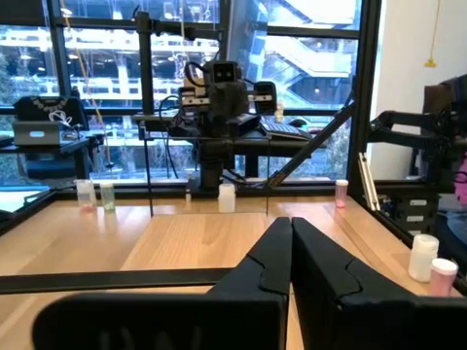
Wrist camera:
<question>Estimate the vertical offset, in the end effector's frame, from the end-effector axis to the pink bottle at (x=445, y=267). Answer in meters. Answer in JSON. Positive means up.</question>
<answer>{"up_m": -0.170}</answer>
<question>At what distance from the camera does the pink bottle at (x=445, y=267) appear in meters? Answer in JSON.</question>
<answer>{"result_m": 0.370}</answer>
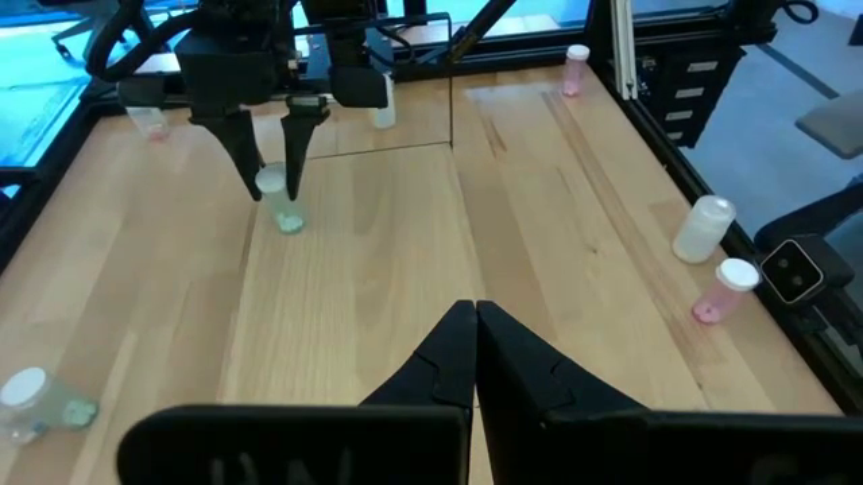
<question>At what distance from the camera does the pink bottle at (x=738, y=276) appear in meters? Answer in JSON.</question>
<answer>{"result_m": 0.328}</answer>
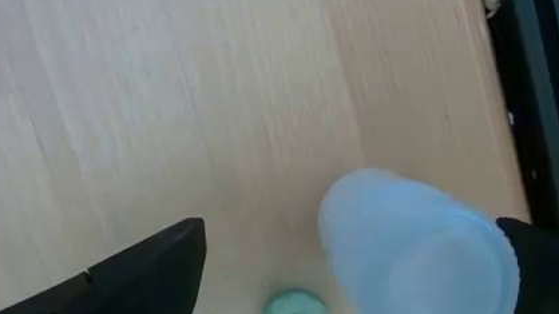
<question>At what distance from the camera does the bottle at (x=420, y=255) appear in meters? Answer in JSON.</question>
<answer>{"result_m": 0.077}</answer>
